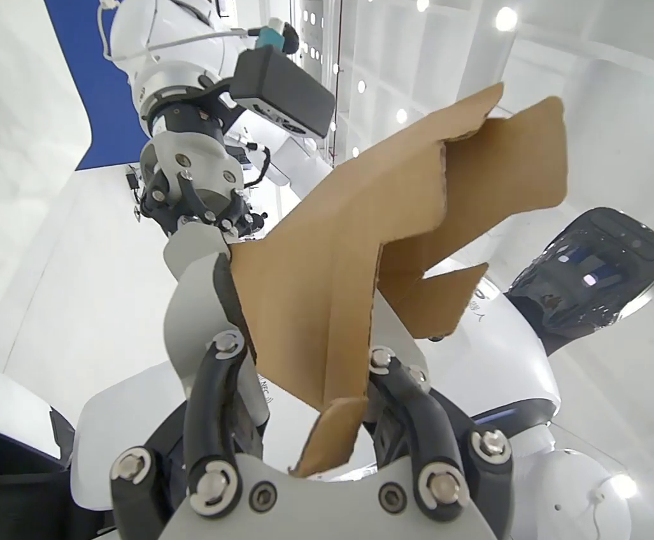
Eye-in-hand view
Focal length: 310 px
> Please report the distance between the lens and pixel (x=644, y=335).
Approximately 2.97 m.
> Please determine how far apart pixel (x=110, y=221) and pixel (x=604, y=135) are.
Roughly 5.20 m in a straight line.
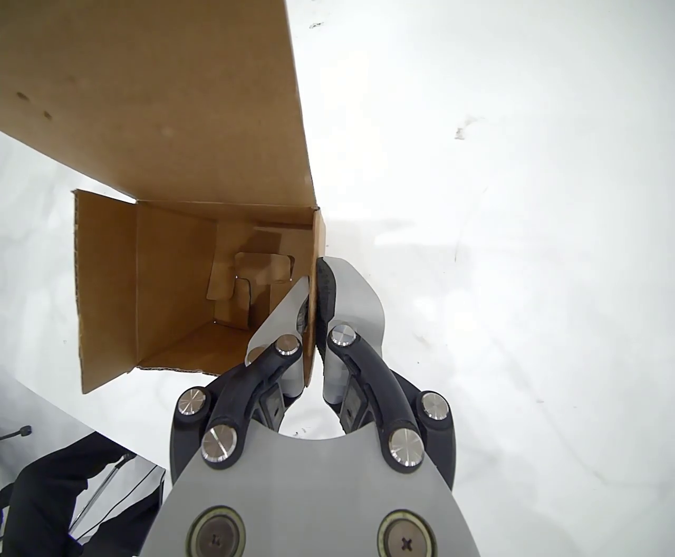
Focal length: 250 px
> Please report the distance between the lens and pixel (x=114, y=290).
Approximately 0.15 m.
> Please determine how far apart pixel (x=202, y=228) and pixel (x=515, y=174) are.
Roughly 0.25 m in a straight line.
